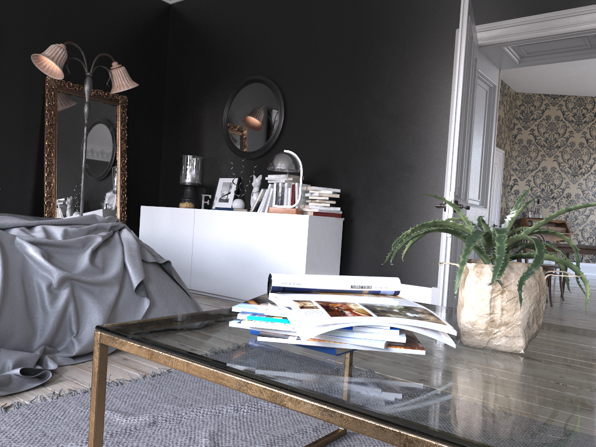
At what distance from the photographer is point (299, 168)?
4.71 meters

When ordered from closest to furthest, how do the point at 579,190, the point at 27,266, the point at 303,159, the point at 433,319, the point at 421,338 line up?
the point at 433,319 → the point at 421,338 → the point at 27,266 → the point at 303,159 → the point at 579,190

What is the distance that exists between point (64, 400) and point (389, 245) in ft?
10.4

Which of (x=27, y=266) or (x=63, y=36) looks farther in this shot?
(x=63, y=36)

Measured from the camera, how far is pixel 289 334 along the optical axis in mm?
1013

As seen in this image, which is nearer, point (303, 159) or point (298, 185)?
point (298, 185)

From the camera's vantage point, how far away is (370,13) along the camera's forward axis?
4.88m

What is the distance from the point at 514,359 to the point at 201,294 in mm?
4523

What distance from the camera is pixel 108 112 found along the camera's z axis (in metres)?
6.05

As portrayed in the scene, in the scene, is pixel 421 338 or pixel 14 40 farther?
pixel 14 40

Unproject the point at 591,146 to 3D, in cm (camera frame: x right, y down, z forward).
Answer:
(631, -188, 1110)

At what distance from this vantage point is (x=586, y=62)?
8.98 metres

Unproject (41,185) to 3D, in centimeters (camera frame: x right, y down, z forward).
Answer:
(-275, -52, 554)

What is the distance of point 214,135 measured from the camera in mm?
6148

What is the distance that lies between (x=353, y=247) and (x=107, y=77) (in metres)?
3.57

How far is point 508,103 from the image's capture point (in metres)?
10.8

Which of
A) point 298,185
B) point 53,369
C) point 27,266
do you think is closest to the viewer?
point 53,369

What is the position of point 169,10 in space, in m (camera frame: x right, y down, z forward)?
(-1.66, -2.89, 6.69)

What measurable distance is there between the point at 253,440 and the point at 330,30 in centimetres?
432

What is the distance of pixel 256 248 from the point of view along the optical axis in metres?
4.83

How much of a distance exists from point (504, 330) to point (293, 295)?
473mm

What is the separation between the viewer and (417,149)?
4566mm

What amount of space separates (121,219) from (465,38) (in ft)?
14.4
